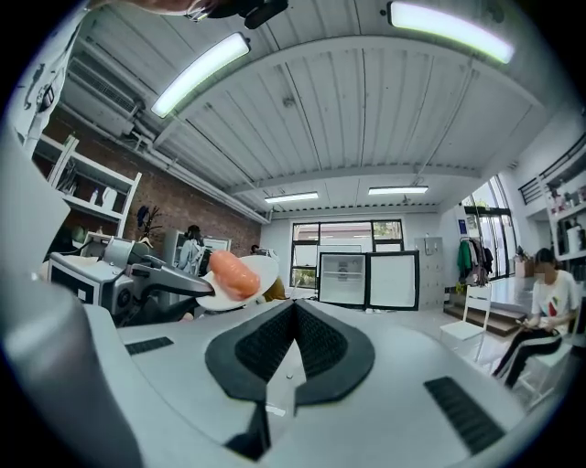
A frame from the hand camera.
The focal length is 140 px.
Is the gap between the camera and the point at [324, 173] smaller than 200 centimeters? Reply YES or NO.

NO

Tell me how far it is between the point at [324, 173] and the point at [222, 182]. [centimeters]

240.0 centimeters

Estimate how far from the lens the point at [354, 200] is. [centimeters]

361.1 centimeters

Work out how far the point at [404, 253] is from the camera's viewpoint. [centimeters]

89.2 centimeters

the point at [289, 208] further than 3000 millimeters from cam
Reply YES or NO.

YES

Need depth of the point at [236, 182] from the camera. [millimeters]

3069 millimeters

